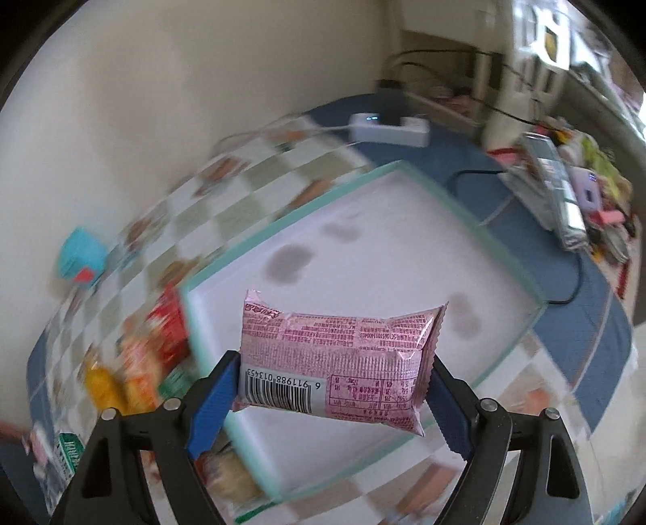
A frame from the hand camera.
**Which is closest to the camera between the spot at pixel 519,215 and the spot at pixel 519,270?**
The spot at pixel 519,270.

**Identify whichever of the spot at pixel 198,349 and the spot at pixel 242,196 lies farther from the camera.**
The spot at pixel 242,196.

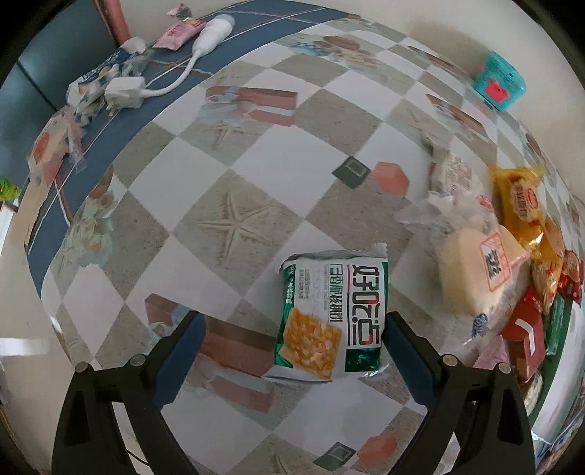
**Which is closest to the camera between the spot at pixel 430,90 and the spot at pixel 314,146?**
The spot at pixel 314,146.

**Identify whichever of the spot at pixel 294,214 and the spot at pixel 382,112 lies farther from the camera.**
The spot at pixel 382,112.

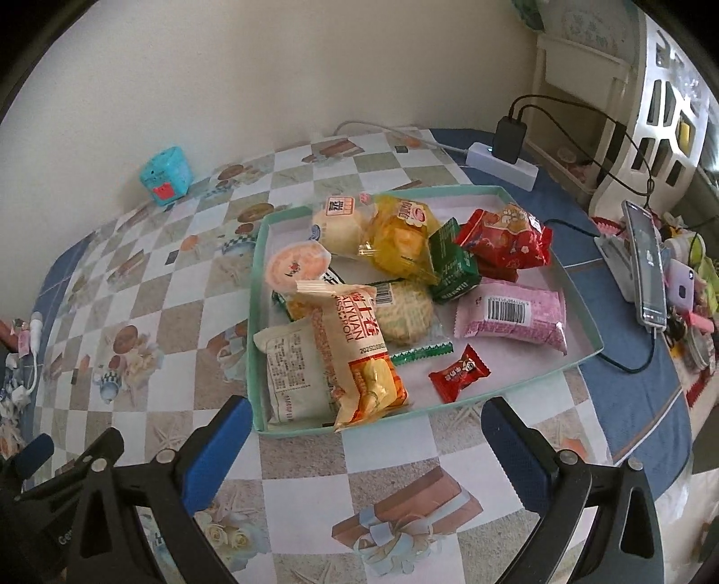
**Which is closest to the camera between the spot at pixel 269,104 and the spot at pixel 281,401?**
The spot at pixel 281,401.

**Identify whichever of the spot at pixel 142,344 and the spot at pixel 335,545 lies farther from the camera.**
The spot at pixel 142,344.

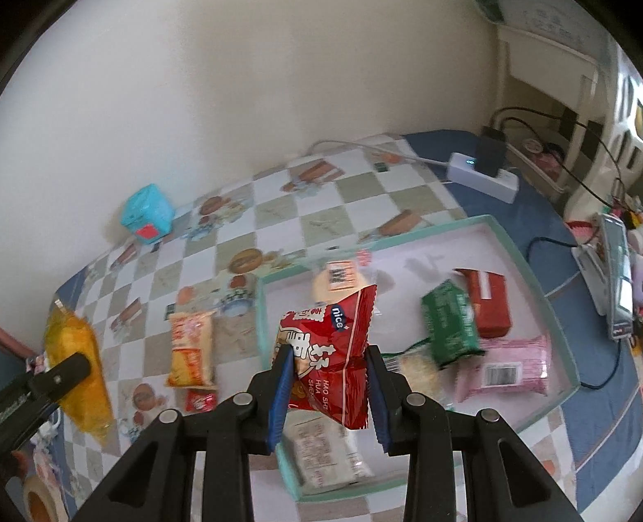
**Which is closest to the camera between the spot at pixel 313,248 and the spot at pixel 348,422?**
The spot at pixel 348,422.

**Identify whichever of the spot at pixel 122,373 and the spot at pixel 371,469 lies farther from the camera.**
The spot at pixel 122,373.

